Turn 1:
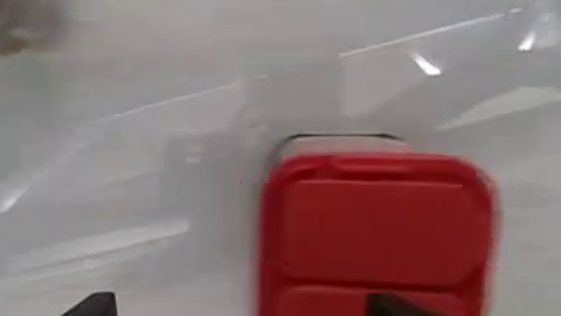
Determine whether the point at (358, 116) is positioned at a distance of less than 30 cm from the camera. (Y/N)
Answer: Y.
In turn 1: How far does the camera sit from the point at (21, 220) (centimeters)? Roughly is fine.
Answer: 21 cm.
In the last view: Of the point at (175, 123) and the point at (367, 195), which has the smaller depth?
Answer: The point at (367, 195).
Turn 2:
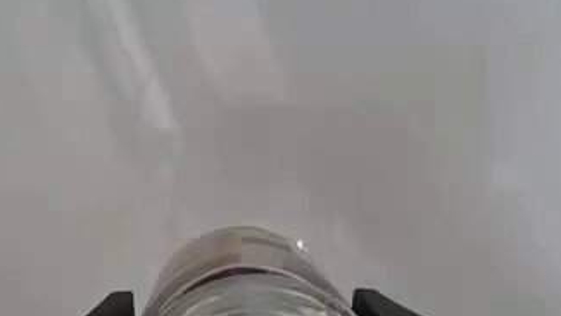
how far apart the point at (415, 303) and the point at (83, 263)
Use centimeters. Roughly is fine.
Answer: 16 cm.
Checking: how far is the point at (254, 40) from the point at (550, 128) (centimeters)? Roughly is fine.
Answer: 13 cm.
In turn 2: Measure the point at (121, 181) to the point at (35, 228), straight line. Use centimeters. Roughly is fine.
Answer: 5 cm.
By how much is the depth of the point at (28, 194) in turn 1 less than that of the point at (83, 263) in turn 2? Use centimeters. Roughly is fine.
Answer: 5 cm.
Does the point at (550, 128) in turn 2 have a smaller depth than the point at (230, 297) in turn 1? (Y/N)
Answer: N.
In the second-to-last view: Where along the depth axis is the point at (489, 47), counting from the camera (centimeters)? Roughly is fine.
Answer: 20 cm.
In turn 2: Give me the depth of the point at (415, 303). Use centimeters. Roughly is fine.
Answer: 26 cm.
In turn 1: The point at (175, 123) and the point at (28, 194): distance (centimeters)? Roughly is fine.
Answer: 6 cm.
